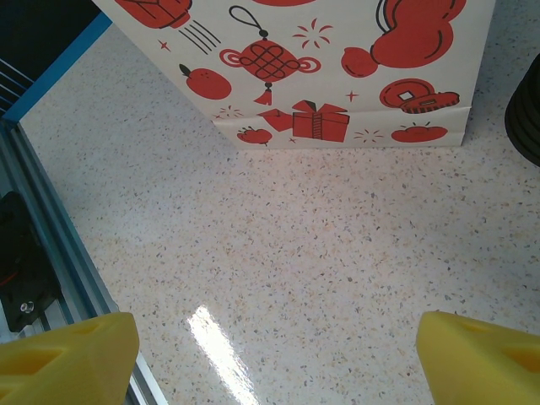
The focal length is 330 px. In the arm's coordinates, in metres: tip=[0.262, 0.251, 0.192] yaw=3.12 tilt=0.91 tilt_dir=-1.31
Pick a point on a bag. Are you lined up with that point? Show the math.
Bag: pixel (337, 67)
Going straight down, the gripper lands at: (356, 339)
Error right in the picture ≈ 0.019 m, ignoring height (the point only appears left of the landing spot because of the viewpoint)
Error up in the picture ≈ 0.157 m
Picture right, in the arm's axes = (cos(yaw), sin(yaw)) = (cos(3.12), sin(3.12)) = (-1.000, 0.022)
Picture up, in the arm's axes = (-sin(yaw), cos(yaw)) = (-0.022, -1.000)
Move = error right · picture right + error up · picture up = 0.019 · (-1.000, 0.022) + 0.157 · (-0.022, -1.000) = (-0.022, -0.157) m
Goal = tip + move = (0.262, 0.251) + (-0.022, -0.157) = (0.240, 0.094) m
Length of the move = √((-0.022)² + (-0.157)²) = 0.159 m
Lined up (within 0.02 m)? 0.159 ≥ 0.02, so no
